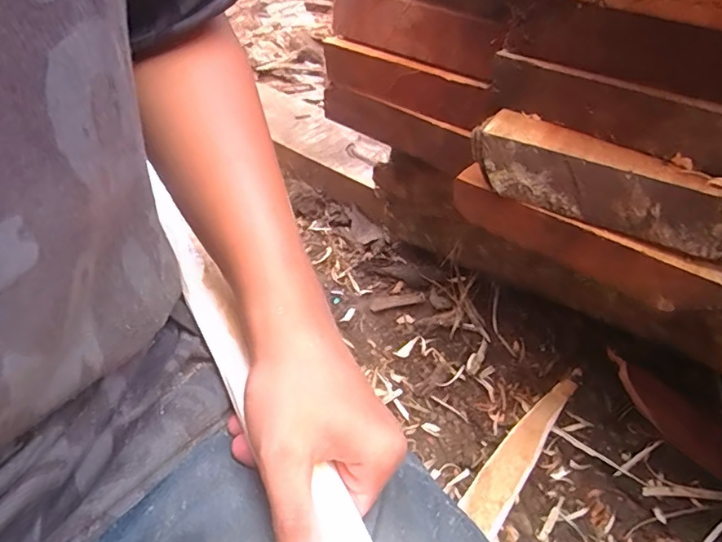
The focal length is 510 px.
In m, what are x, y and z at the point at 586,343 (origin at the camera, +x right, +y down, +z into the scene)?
(0.248, 0.079, 0.541)

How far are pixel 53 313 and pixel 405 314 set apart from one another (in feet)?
1.477

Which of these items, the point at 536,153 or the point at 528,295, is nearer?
the point at 536,153

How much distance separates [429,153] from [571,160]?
16.7 cm

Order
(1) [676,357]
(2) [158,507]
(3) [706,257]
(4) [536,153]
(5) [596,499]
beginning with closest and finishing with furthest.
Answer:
(2) [158,507]
(3) [706,257]
(4) [536,153]
(5) [596,499]
(1) [676,357]

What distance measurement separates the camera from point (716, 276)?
309mm

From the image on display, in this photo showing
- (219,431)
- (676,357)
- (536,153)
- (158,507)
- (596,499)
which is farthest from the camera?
(676,357)

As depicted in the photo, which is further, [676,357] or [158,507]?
[676,357]

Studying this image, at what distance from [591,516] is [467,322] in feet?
0.748

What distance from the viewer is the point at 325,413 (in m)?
0.248

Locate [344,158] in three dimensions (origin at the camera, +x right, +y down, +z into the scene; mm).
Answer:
(-22, -165, 759)

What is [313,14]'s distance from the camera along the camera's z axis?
4.469 feet

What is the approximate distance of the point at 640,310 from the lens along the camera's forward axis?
47.0 centimetres

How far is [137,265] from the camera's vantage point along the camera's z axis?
0.777 feet

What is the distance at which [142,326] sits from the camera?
0.235 metres

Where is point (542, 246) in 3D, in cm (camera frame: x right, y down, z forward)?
(14.0, -1.9, 38.3)

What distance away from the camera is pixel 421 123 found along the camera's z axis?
47.7cm

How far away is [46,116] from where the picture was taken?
0.180m

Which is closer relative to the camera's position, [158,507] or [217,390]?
[158,507]

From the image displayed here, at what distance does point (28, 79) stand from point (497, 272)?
1.632 feet

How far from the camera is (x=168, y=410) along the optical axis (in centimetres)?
26.4

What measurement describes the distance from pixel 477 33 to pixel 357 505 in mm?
352

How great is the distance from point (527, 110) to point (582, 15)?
78 millimetres
